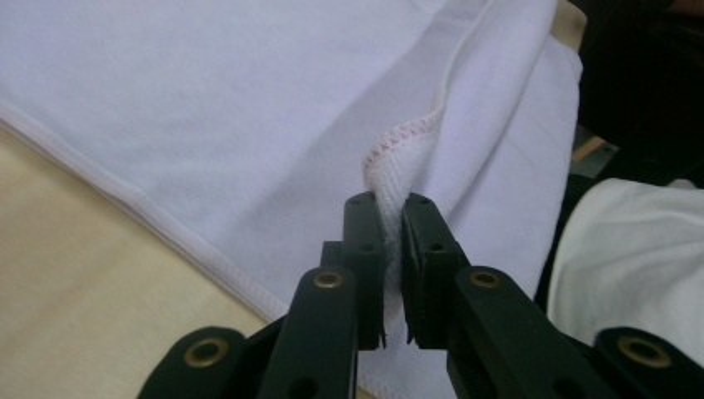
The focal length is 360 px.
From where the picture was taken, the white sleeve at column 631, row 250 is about 25.5cm away.
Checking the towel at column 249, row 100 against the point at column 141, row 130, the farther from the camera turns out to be the towel at column 249, row 100.
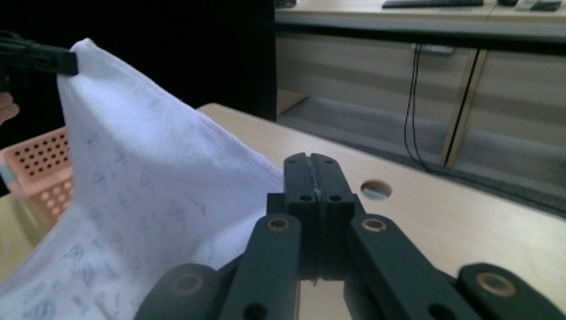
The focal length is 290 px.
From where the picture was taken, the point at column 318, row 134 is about 189.1cm away.
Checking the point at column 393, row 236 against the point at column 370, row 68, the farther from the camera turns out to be the point at column 370, row 68.
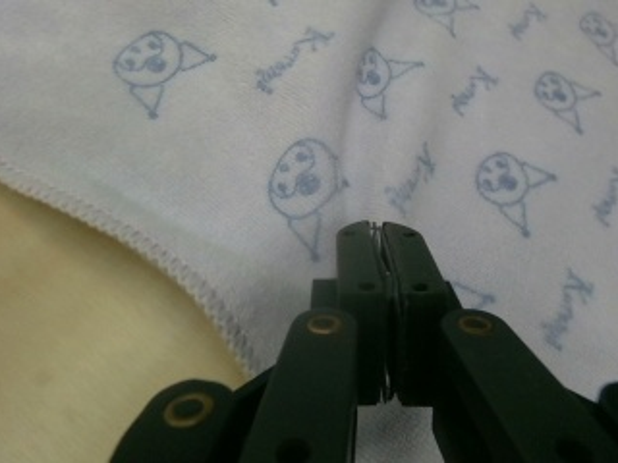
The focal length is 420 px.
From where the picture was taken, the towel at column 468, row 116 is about 16.7cm away.
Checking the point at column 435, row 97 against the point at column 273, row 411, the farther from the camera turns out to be the point at column 435, row 97.
